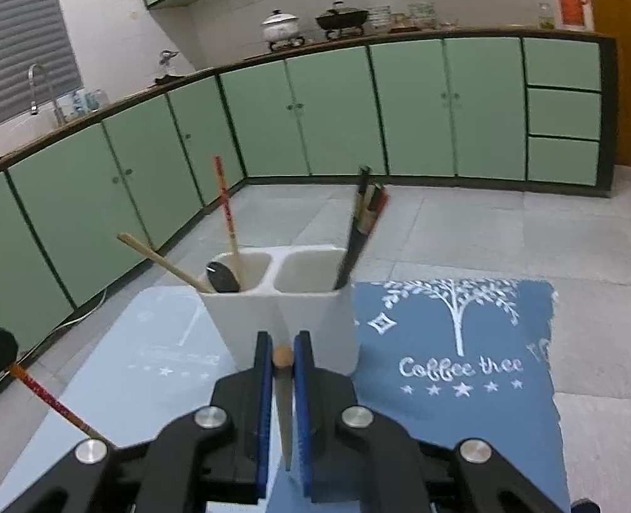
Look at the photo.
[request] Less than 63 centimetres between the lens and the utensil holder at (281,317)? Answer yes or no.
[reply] yes
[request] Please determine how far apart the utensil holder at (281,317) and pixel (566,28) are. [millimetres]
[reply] Estimated: 1810 millimetres.
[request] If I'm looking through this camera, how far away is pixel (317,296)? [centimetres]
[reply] The camera is 32.4 centimetres from pixel (317,296).
